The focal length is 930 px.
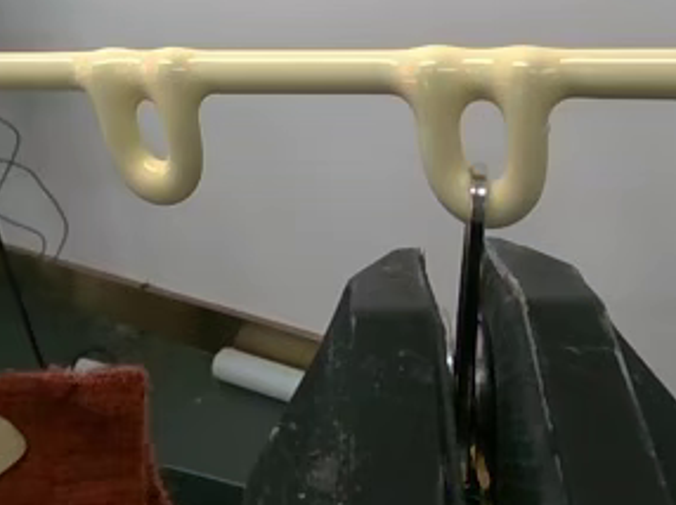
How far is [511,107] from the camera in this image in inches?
4.21

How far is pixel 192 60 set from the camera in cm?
12.5

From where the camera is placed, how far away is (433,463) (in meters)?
0.065

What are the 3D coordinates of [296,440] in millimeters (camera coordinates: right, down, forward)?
(-3, 14, 71)

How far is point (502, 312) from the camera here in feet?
0.280

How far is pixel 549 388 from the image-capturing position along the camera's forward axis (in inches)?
2.80

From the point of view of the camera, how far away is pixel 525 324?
0.079 m

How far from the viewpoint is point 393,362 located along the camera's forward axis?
2.94 inches

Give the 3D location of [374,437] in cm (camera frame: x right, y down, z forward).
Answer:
(0.3, 1.3, 6.8)

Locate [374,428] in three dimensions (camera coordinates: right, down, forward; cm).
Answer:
(0.3, 1.3, 6.8)

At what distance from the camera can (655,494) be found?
0.207ft

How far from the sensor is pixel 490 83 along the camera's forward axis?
0.110 m
